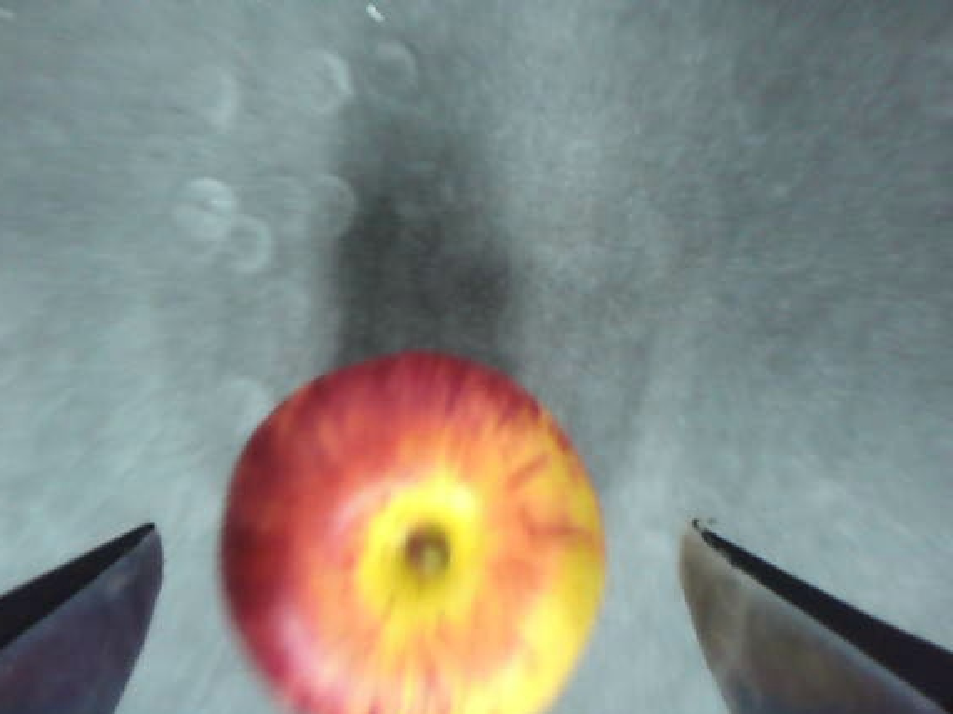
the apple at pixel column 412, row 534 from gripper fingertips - 5 millimeters
